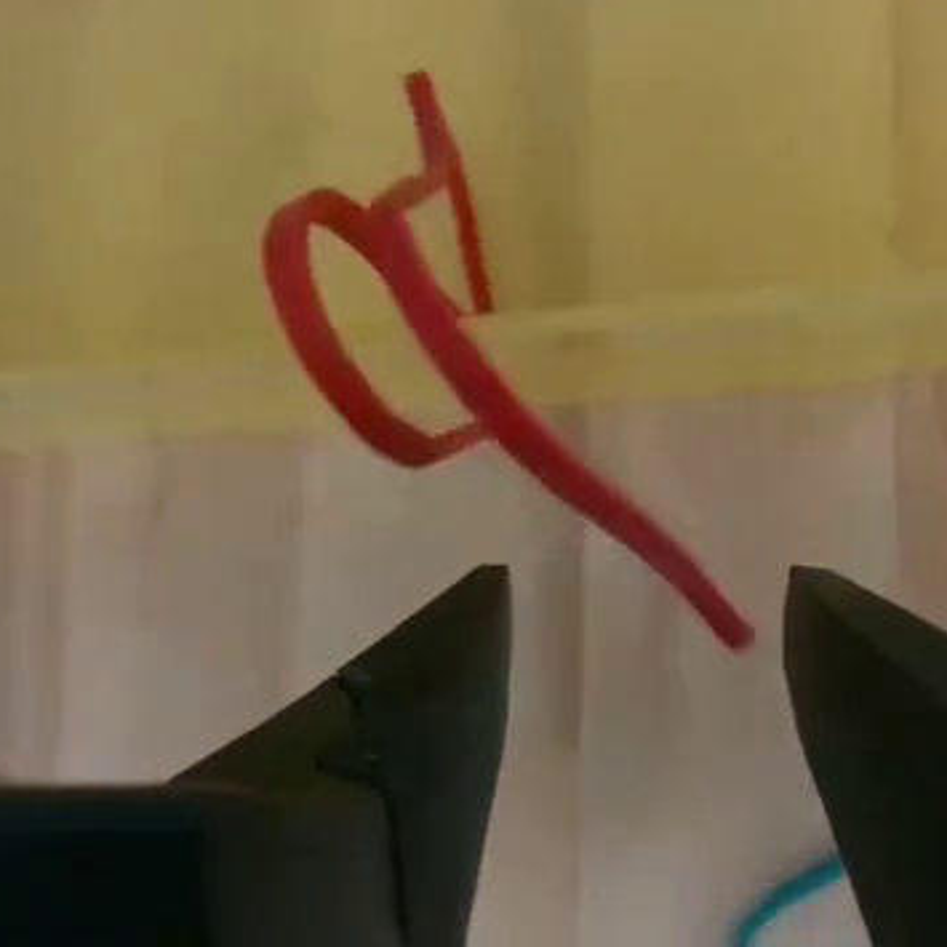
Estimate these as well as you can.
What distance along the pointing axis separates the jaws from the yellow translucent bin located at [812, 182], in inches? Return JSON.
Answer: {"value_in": 1.5}
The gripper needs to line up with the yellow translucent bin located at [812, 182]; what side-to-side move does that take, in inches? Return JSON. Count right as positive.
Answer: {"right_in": 0.9}
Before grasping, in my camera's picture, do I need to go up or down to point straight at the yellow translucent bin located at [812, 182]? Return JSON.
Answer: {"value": "up"}
